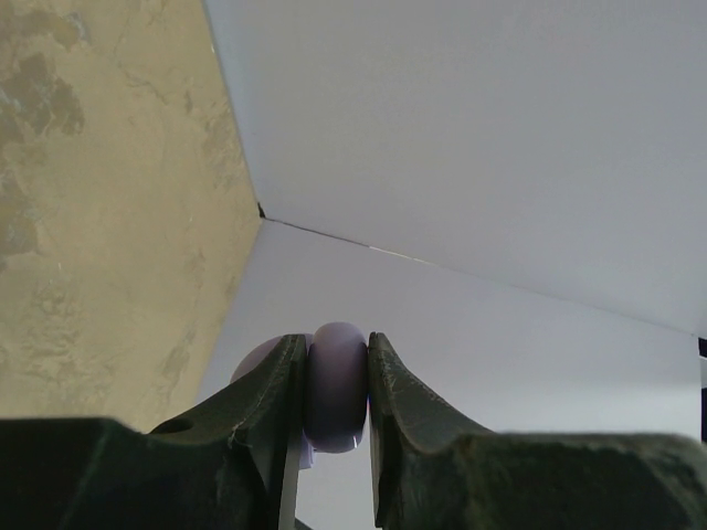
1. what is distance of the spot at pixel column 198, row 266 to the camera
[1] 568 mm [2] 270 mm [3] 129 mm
[1]
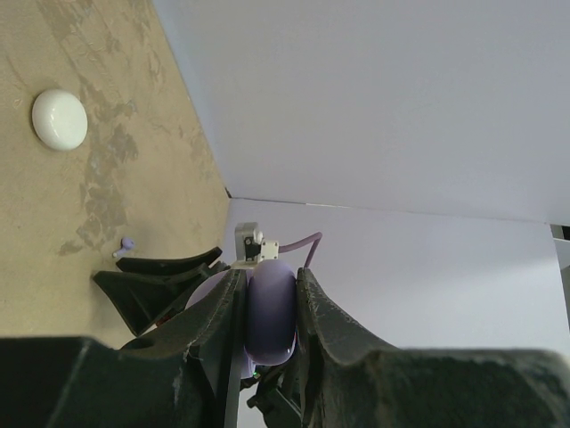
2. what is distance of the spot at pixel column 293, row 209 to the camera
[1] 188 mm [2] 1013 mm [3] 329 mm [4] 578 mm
[2]
